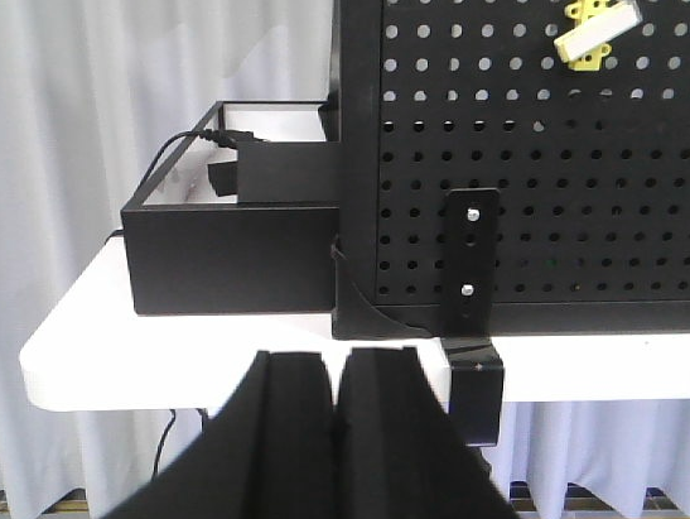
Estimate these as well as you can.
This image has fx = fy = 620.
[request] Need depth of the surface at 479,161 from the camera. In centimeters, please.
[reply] 33.7
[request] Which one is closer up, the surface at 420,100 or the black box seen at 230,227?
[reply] surface at 420,100
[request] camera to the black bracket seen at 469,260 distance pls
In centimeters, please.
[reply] 35.6
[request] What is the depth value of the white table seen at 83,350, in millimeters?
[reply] 369
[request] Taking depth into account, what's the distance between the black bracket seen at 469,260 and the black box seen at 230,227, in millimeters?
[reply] 145
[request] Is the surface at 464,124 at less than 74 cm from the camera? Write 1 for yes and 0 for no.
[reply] 1
